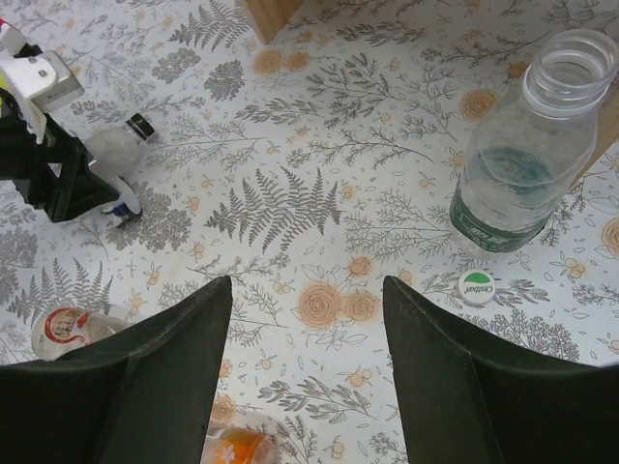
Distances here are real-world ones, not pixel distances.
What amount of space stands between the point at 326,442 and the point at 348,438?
0.02 m

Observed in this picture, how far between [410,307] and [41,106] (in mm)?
377

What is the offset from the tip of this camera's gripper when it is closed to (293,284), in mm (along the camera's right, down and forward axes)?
(-15, 30, 240)

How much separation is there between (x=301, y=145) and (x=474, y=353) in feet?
1.26

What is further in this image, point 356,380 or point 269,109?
point 269,109

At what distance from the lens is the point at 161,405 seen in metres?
0.08

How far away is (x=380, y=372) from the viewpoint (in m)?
0.34

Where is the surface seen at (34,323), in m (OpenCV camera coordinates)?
(-0.337, 0.107, 0.459)

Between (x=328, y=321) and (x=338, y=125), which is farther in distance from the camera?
(x=338, y=125)

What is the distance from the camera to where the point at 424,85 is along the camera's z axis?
0.42 metres

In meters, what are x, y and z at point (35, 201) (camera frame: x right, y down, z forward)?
(-0.285, -0.036, 0.391)

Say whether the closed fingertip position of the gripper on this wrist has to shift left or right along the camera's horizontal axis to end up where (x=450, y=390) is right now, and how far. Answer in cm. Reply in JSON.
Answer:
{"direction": "right", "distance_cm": 3.0}

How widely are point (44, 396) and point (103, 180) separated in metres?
0.44

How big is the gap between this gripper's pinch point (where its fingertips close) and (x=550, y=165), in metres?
0.13

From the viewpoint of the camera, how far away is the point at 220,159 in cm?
45.8

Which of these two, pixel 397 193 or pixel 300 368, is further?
pixel 397 193

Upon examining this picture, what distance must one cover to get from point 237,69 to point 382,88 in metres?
0.19

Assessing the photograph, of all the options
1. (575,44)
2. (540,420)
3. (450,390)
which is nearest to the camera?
(540,420)

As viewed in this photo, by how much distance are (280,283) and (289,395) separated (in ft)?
0.36

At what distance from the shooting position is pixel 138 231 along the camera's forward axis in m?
0.46

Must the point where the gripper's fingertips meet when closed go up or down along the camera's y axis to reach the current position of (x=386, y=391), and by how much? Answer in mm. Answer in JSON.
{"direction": "down", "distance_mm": 120}

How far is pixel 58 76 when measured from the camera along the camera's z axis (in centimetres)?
33.0

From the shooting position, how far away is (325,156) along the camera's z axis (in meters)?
0.42

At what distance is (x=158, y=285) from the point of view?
430 millimetres

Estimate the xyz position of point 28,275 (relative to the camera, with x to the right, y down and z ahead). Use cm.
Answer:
(-36.2, 5.1, 48.3)

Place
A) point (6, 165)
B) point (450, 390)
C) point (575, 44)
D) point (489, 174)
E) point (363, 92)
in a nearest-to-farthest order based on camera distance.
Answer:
point (450, 390) < point (575, 44) < point (489, 174) < point (6, 165) < point (363, 92)

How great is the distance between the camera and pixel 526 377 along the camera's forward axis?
0.165ft
